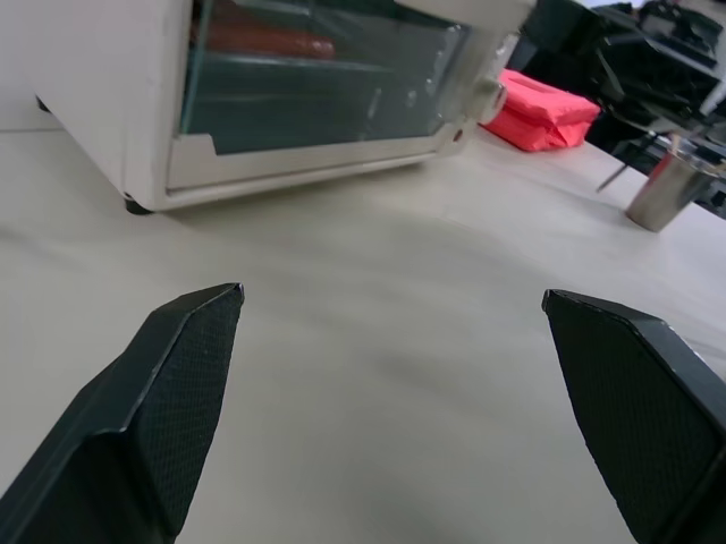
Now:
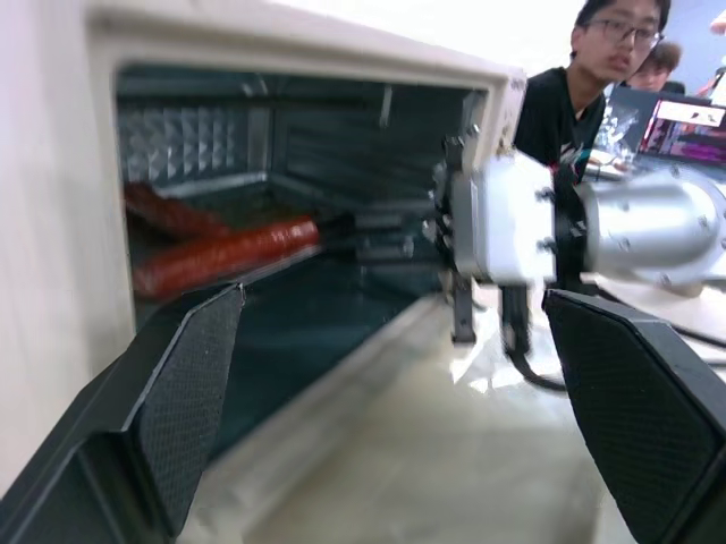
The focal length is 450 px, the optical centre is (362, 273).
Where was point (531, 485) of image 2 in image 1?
[457, 281]
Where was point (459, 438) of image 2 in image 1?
[417, 242]
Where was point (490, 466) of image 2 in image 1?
[432, 263]
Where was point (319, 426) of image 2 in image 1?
[314, 199]
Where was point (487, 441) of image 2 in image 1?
[437, 251]
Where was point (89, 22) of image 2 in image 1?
out of view
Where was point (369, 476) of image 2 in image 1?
[341, 238]
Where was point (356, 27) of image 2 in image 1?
out of view
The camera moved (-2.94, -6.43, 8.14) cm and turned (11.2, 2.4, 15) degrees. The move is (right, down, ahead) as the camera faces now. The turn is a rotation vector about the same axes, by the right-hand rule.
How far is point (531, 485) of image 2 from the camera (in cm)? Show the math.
Match in image 1: (457, 281)
Lens distortion: small
With the camera's turn undone = (457, 281) rotated by (-11.2, -2.4, -15) degrees = (449, 346)
Parallax in y = 346 - 485 = -139 px
Pixels from centre = 346 - 273 = 73 px
Depth = (focal length * move down - pixels from centre * move ahead) / parallax = (450 * (-6.43) - 73 * 8.14) / (-139) = (-2893.5 - 594.22) / (-139) = -3487.72 / (-139) = 25.1 cm
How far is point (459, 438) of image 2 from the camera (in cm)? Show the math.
Match in image 1: (417, 242)
Lens distortion: small
With the camera's turn undone = (417, 242) rotated by (-11.2, -2.4, -15) degrees = (400, 318)
Parallax in y = 318 - 438 = -120 px
Pixels from centre = 318 - 273 = 45 px
Depth = (focal length * move down - pixels from centre * move ahead) / parallax = (450 * (-6.43) - 45 * 8.14) / (-120) = (-2893.5 - 366.3) / (-120) = -3259.8 / (-120) = 27.2 cm
